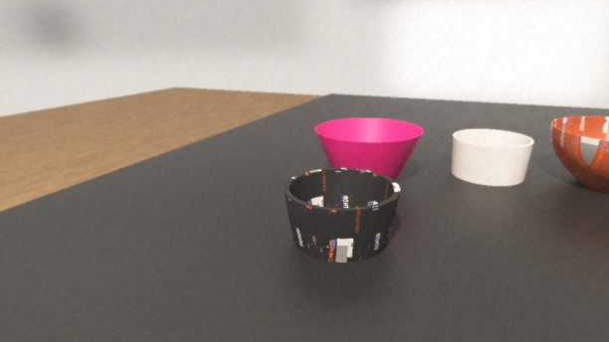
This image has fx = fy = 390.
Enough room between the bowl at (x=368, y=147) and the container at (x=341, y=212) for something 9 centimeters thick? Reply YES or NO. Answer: NO
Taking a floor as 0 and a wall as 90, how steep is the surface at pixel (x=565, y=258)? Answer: 0°
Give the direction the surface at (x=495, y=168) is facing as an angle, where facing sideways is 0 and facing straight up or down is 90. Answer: 3°
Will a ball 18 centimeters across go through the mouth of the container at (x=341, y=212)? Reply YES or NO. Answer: NO
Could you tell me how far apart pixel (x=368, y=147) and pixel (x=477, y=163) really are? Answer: 14 centimeters
